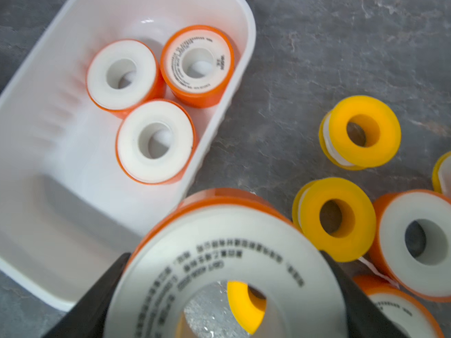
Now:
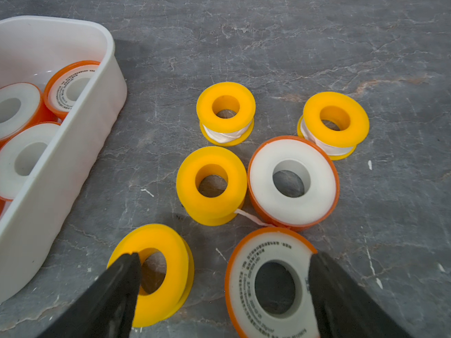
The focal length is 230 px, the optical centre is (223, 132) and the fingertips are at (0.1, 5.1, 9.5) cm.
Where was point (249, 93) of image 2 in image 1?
[394, 119]
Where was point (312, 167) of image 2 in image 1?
out of view
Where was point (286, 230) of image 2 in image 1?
[411, 298]
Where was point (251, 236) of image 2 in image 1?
[372, 291]
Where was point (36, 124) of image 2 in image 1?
[155, 99]
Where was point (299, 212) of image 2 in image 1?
[427, 281]
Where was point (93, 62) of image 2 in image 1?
[210, 29]
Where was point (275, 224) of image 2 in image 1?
[396, 283]
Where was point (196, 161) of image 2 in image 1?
[323, 191]
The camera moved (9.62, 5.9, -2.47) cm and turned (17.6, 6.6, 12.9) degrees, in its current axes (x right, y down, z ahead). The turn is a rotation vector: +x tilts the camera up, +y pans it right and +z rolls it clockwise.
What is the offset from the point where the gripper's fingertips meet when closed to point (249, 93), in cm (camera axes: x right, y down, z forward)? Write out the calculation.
Same point in image 1: (394, 119)
Lens distortion: small
Without the rotation = (394, 119) rotated by (-17.6, -6.6, -12.9) degrees = (358, 155)
Shift in x = 358 − 249 = 109 px
Pixels from centre = 358 − 223 = 135 px
Depth = (focal length × move right − pixels from centre × move ahead) ÷ shift = (230 × 9.62 − 135 × (-2.47)) ÷ 109 = (2212.6 − (-333.45)) ÷ 109 = 2546.05 ÷ 109 = 23.4 cm
Right of the camera ≈ 2.6 cm
Down from the camera ≈ -3.7 cm
Offset = (right, down, depth) − fingertips = (2.6, -3.7, 23.4) − (0.1, 5.1, 9.5) = (2.5, -8.8, 13.9) cm
Between the fingers? no
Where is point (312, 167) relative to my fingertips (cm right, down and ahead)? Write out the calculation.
Same point in image 1: out of view, so can't triangulate
Depth ≈ 19.3 cm
Right of the camera ≈ 7.4 cm
Down from the camera ≈ 2.7 cm
Offset = (right, down, depth) − fingertips = (7.4, 2.7, 19.3) − (0.1, 5.1, 9.5) = (7.3, -2.4, 9.8) cm
Between the fingers? no
